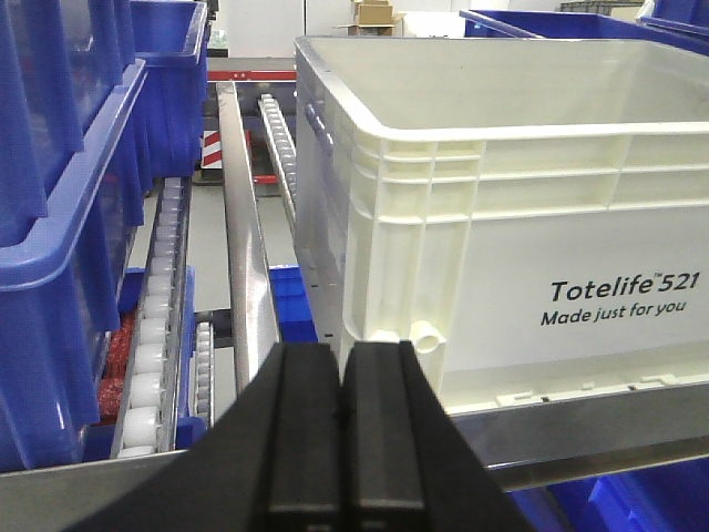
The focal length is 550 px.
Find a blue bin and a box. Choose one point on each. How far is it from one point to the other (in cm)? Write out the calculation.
Blue bin: at (60, 276), depth ≈ 30.0 cm
Box: at (501, 226), depth ≈ 32.1 cm
Difference in the image plane ≈ 24.9 cm
Depth difference = 32.1 - 30.0 = 2.1 cm
Total distance = √(difference in the image plane² + depth difference²) = √(24.9² + 2.1²) = 25.0 cm
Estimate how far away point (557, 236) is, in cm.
33.5
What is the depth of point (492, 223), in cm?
31.8
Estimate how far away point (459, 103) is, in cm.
56.2
